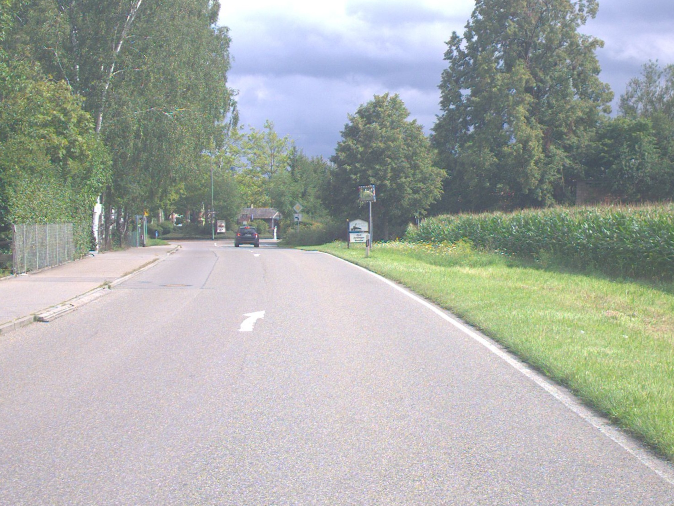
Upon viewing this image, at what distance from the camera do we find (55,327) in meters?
23.4

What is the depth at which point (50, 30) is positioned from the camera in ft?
210

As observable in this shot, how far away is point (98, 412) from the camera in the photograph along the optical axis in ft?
42.1

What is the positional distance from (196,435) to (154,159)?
58826 mm

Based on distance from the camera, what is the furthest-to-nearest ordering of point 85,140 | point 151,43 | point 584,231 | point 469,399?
point 151,43, point 584,231, point 85,140, point 469,399

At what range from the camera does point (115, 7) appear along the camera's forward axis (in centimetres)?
6718

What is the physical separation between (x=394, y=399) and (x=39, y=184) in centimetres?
2808

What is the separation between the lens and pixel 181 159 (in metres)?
74.6

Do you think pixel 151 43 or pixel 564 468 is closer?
pixel 564 468

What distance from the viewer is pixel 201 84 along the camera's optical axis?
2753 inches

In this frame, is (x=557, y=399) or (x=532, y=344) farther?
(x=532, y=344)

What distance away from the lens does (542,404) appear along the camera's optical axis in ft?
44.9

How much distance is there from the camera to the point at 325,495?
352 inches

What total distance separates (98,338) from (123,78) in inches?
1824

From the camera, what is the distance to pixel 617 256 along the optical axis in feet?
151

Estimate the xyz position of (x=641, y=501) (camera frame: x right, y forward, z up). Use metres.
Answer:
(1.71, 8.83, -1.39)

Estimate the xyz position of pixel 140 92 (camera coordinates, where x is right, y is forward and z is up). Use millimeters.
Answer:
(-8171, 65798, 6637)

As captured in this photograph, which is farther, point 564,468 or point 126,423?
point 126,423

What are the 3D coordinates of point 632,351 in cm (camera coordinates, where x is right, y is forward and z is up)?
(343, 1827, -113)

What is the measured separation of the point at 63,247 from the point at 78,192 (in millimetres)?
4456

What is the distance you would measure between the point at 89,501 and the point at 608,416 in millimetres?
5333

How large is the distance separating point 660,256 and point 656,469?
31340 mm

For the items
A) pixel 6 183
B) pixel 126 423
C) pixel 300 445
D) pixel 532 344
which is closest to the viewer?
pixel 300 445
